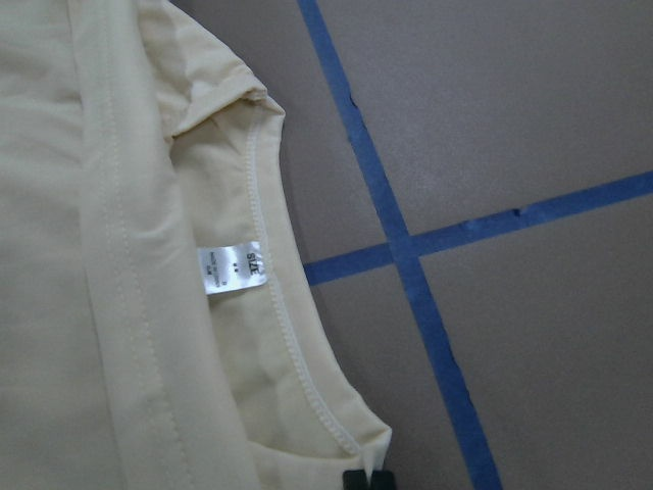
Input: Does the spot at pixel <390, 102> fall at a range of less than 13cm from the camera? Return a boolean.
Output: False
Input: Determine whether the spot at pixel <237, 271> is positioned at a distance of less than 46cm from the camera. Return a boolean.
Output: True
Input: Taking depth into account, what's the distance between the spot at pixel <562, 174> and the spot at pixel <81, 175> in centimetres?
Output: 21.4
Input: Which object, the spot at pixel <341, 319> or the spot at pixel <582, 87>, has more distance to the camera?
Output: spot at pixel <582, 87>
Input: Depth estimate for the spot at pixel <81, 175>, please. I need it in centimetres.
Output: 21.0
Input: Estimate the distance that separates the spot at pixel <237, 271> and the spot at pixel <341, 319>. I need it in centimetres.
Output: 4.7
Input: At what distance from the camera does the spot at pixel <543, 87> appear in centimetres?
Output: 23.0
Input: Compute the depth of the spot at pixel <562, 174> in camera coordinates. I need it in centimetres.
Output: 20.9
